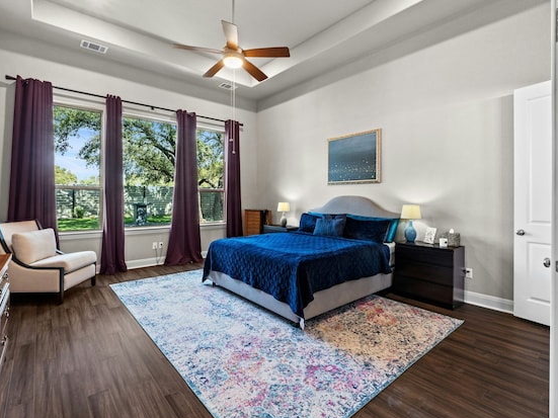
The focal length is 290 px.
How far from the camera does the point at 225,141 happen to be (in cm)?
614

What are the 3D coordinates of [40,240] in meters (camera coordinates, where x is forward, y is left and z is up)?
(3.51, 2.93, -0.38)

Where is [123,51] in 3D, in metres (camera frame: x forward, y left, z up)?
(4.34, 2.36, 2.39)

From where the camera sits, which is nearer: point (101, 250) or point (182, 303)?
point (182, 303)

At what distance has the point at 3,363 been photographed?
6.78ft

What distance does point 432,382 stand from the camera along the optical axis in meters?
1.96

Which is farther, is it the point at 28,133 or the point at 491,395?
the point at 28,133

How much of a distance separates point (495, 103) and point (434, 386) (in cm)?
303

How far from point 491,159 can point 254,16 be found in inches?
136

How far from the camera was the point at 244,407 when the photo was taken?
5.64 feet

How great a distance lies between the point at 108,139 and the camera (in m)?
4.59

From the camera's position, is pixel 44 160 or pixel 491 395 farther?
pixel 44 160

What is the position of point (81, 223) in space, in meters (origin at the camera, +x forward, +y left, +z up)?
(4.57, 3.14, -0.22)

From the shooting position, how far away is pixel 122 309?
3.20 meters

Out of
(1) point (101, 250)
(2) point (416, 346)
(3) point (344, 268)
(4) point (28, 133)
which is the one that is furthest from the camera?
(1) point (101, 250)

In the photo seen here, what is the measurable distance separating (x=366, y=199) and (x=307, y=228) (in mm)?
1019

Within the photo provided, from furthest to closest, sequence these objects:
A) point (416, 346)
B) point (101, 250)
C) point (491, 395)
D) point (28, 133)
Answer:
point (101, 250) → point (28, 133) → point (416, 346) → point (491, 395)

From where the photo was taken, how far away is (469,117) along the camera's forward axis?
3480 mm

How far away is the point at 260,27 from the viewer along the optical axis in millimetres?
4197

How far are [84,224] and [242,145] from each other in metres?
3.39

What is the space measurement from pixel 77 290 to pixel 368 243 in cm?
379

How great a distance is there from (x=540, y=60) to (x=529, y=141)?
33.8 inches

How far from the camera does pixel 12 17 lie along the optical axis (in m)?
3.54
